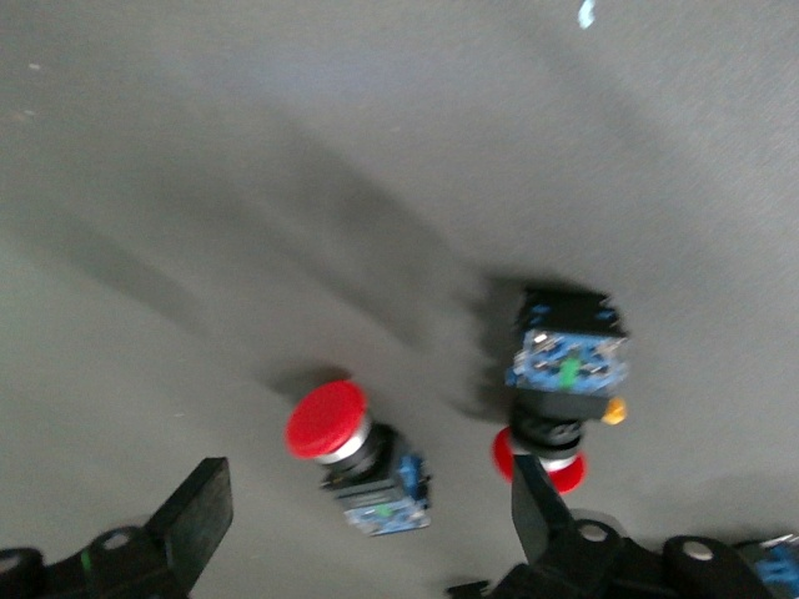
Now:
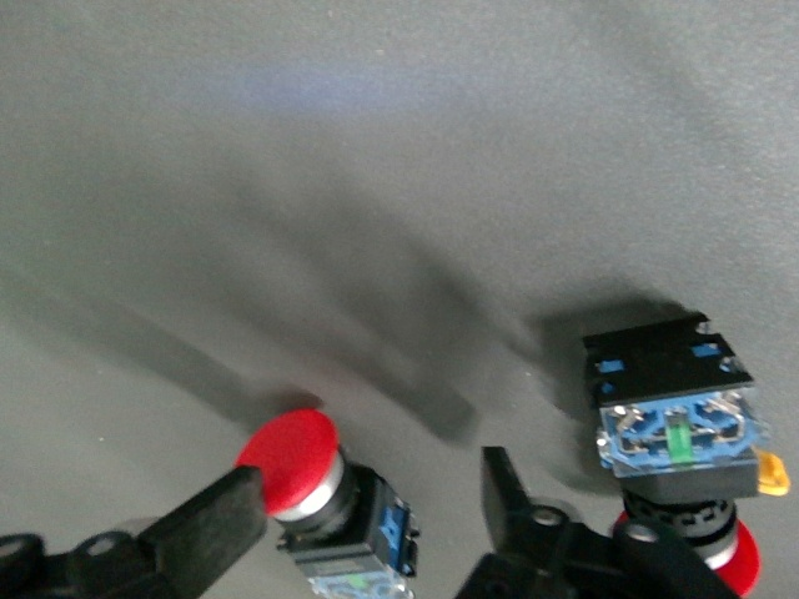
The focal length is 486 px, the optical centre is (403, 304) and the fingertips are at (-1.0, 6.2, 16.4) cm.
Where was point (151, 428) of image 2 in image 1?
[219, 403]
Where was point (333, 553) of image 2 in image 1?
[365, 488]
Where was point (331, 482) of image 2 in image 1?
[361, 435]
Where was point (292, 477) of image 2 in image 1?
[330, 433]
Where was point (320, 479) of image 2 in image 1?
[352, 433]
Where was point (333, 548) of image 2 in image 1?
[364, 484]
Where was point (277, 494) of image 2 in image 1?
[318, 446]
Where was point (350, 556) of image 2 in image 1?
[377, 490]
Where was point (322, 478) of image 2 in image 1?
[354, 432]
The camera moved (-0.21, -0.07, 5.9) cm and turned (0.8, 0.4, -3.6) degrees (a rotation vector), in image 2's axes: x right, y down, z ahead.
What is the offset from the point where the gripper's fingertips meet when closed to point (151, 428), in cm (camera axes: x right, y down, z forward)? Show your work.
Match in image 1: (219, 403)
Lens distortion: small
Corrected for the turn = (219, 403) rotated by (-0.8, -0.4, 3.6) degrees = (208, 398)
Disparity in x = 208 - 151 = 57 px
Pixels from centre = 208 - 403 = -195 px
Depth = (focal length * move right - pixels from centre * move ahead) / disparity = (486 * (-0.21) - (-195) * 5.9) / 57 = (-102.06 - (-1150.5)) / 57 = 1048.44 / 57 = 18.4 cm
Right of the camera = (x - centre x) * depth / focal length = (151 - 403) * 18.4 / 486 = -9.5 cm
Down from the camera = (y - centre y) * depth / focal length = (428 - 304) * 18.4 / 486 = 4.7 cm
From the fingertips = (right, down, depth) - fingertips = (-9.5, 4.7, 18.4) - (-1.0, 6.2, 16.4) = (-8.5, -1.5, 2.0) cm
Between the fingers? no
